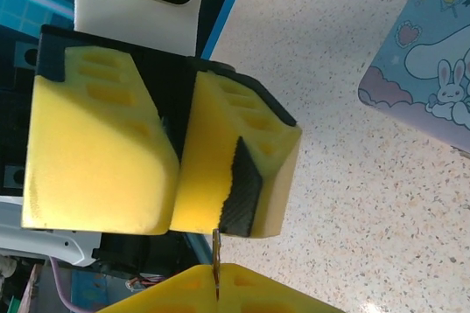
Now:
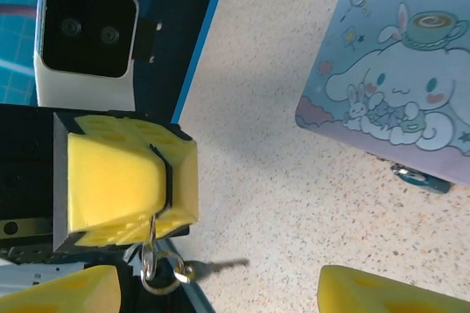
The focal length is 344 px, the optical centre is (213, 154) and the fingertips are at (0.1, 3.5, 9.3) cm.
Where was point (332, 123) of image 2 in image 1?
[410, 105]
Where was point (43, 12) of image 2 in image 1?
out of view
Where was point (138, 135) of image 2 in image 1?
[207, 103]
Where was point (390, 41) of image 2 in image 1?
out of view
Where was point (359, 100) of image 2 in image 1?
[454, 82]
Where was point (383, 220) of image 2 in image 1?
[442, 221]
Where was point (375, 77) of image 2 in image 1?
out of view
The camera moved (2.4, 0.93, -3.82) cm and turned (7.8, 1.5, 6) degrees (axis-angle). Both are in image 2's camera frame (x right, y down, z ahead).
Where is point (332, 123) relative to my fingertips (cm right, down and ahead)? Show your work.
In image 1: (410, 105)
Lens distortion: small
Corrected for the turn = (410, 105) rotated by (-7.8, -1.5, -6) degrees = (392, 133)
Shift in x = 392 − 332 = 60 px
Pixels from centre = 392 − 213 = 179 px
Depth = (focal length × move right − pixels from centre × move ahead) / shift = (344 × 2.4 − 179 × (-3.82)) / 60 = (825.6 − (-683.78)) / 60 = 1509.38 / 60 = 25.2 cm
Right of the camera = (x − centre x) × depth / focal length = (332 − 213) × 25.2 / 344 = 8.7 cm
Down from the camera = (y − centre y) × depth / focal length = (123 − 154) × 25.2 / 344 = -2.3 cm
Offset = (right, down, depth) − fingertips = (8.7, -2.3, 25.2) − (0.1, 3.5, 9.3) = (8.6, -5.8, 15.9) cm
Would the fingertips close on that exact spot? no
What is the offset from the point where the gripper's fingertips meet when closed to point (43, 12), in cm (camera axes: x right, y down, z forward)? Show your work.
In image 1: out of view, so can't triangulate
Estimated depth ≈ 15.0 cm
Right of the camera = (x − centre x) × depth / focal length = (43 − 213) × 15.0 / 344 = -7.4 cm
Down from the camera = (y − centre y) × depth / focal length = (12 − 154) × 15.0 / 344 = -6.2 cm
Offset = (right, down, depth) − fingertips = (-7.4, -6.2, 15.0) − (0.1, 3.5, 9.3) = (-7.5, -9.7, 5.7) cm
Would the fingertips close on that exact spot? no
